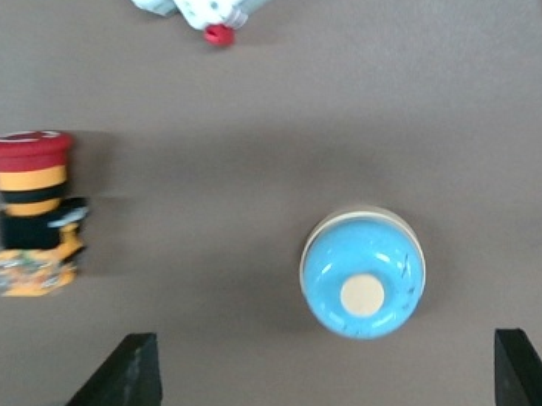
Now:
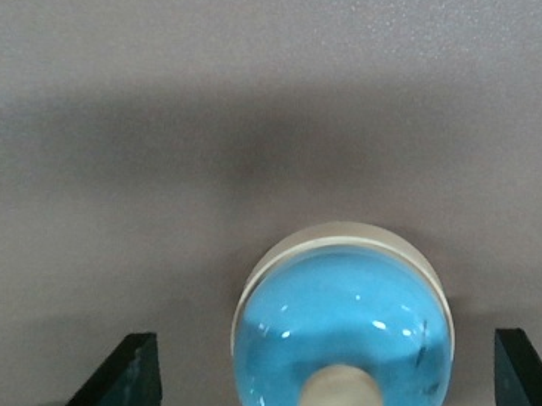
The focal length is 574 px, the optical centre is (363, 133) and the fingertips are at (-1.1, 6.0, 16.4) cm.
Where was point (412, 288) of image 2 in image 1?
[401, 239]
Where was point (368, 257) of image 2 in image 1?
[376, 223]
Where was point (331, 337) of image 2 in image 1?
[357, 262]
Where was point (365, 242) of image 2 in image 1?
[375, 215]
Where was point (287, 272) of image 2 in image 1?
[331, 231]
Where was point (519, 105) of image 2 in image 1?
[461, 138]
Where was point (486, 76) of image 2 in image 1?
[443, 121]
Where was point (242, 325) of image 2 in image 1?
[307, 259]
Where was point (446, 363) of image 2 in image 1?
[419, 278]
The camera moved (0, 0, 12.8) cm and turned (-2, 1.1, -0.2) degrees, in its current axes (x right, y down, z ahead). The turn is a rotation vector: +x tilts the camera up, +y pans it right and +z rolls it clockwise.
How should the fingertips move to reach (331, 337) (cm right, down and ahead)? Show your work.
Match in image 1: (357, 262)
Lens distortion: small
Without the rotation = (357, 262) rotated by (2, -1.1, 0.2) degrees = (346, 241)
Disparity in y = 241 − 337 = -96 px
Pixels from centre = 241 − 133 = 108 px
Depth = (focal length × move down − pixels from centre × move ahead) ÷ disparity = (574 × 0 − 108 × 12.8) ÷ (-96) = (0 − 1382.4) ÷ (-96) = -1382.4 ÷ (-96) = 14.4 cm
Right of the camera = (x − centre x) × depth ÷ focal length = (331 − 363) × 14.4 ÷ 574 = -0.8 cm
Down from the camera = (y − centre y) × depth ÷ focal length = (337 − 133) × 14.4 ÷ 574 = 5.1 cm
Offset = (right, down, depth) − fingertips = (-0.8, 5.1, 14.4) − (-1.1, 6.0, 16.4) = (0.3, -0.9, -2.0) cm
Between the fingers? maybe
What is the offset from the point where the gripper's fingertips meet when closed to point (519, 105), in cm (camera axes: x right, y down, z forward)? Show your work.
Match in image 1: (461, 138)
Lens distortion: small
Without the rotation = (461, 138) rotated by (2, -1.1, 0.2) degrees = (450, 118)
Disparity in x = 450 − 519 = -69 px
Pixels from centre = 450 − 363 = 87 px
Depth = (focal length × move right − pixels from centre × move ahead) ÷ disparity = (574 × 0 − 87 × 12.8) ÷ (-69) = (0 − 1113.6) ÷ (-69) = -1113.6 ÷ (-69) = 16.1 cm
Right of the camera = (x − centre x) × depth ÷ focal length = (519 − 363) × 16.1 ÷ 574 = 4.4 cm
Down from the camera = (y − centre y) × depth ÷ focal length = (105 − 133) × 16.1 ÷ 574 = -0.8 cm
Offset = (right, down, depth) − fingertips = (4.4, -0.8, 16.1) − (-1.1, 6.0, 16.4) = (5.5, -6.8, -0.3) cm
Between the fingers? no
